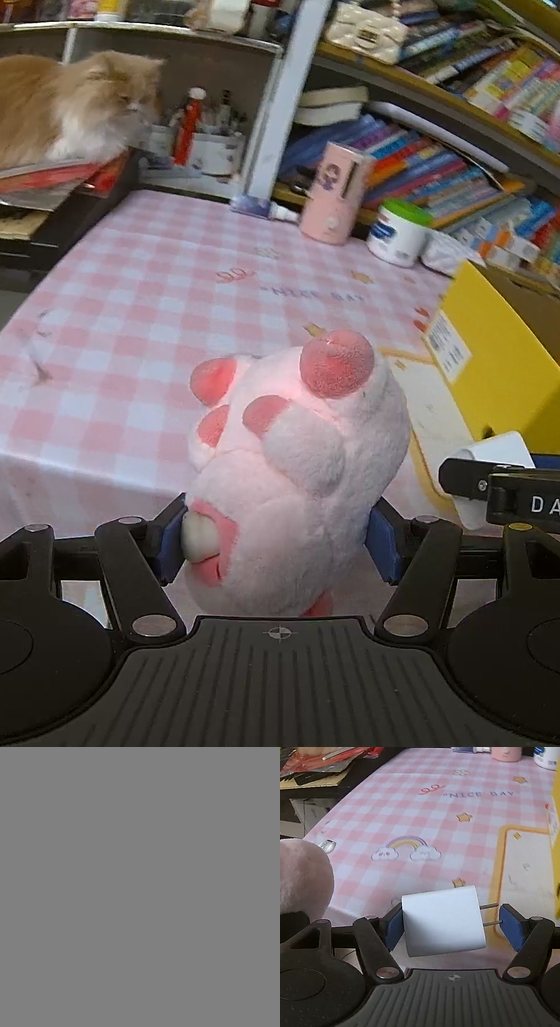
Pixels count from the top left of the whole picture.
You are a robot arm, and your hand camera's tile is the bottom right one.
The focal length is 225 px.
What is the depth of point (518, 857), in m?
0.31
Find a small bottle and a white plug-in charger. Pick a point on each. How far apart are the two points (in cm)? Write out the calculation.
Small bottle: pixel (469, 747), depth ≈ 59.9 cm
White plug-in charger: pixel (442, 920), depth ≈ 12.4 cm
Difference in the image plane ≈ 35.6 cm
Depth difference = 59.9 − 12.4 = 47.5 cm
Straight-line distance = √(difference in the image plane² + depth difference²) = √(35.6² + 47.5²) = 59.4 cm
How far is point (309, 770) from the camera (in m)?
0.49
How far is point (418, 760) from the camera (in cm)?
59.1
